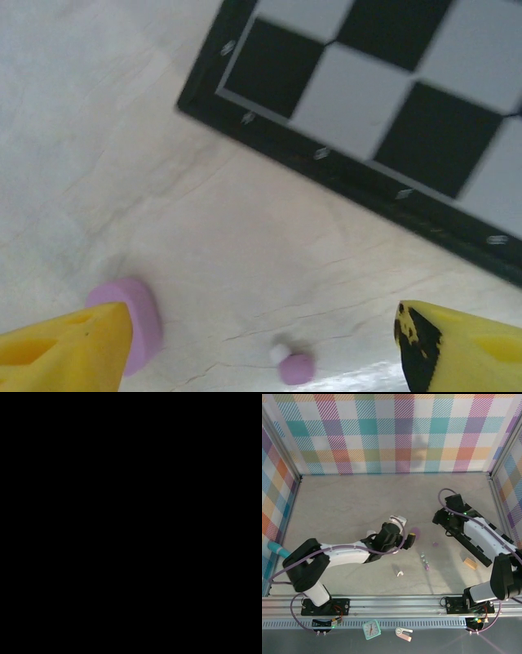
Left of the end effector or right of it, where's the black-and-white chessboard at (384, 107)? Answer in JSON. Answer: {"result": "right"}
How far in front of the tool tip does the black-and-white chessboard at (384, 107) sit along the approach axis, ignoring sideways offset in centimeters? Answer in JSON. Answer: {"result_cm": 7.5}
Do the fingers need to come up or go down in the wrist cam's view to aim at the black-and-white chessboard at (384, 107)? Answer in JSON. Answer: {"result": "up"}
